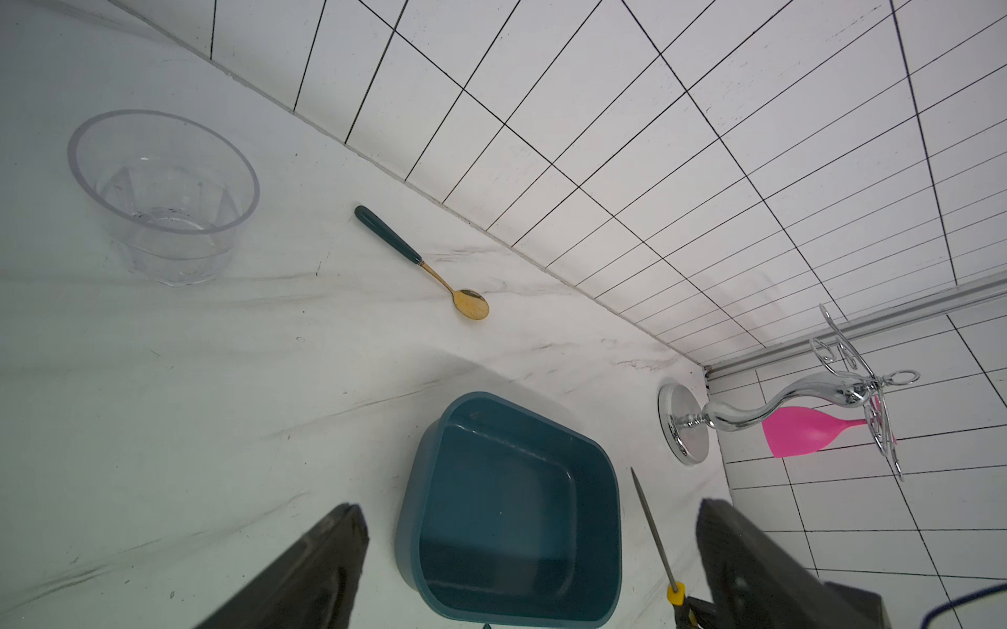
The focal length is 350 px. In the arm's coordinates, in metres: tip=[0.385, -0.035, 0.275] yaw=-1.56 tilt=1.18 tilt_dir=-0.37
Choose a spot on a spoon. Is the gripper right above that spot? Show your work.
Spoon: pixel (470, 302)
Where the gripper would land: (286, 540)
Offset right in the picture ~ 0.133 m
Offset up in the picture ~ 0.251 m
Picture right, in the arm's axes = (cos(yaw), sin(yaw)) = (cos(-1.56), sin(-1.56)) = (0.011, -1.000)
Picture up, in the arm's axes = (-sin(yaw), cos(yaw)) = (1.000, 0.011)
Move = offset right * picture right + offset up * picture up = 0.133 * (0.011, -1.000) + 0.251 * (1.000, 0.011) = (0.252, -0.130) m
Target = tip + move = (0.385, -0.035) + (0.252, -0.130) = (0.637, -0.165) m
Length of the move = sqrt(0.252**2 + (-0.130)**2) = 0.284 m
Lined up (within 0.02 m)? 0.284 >= 0.02, so no
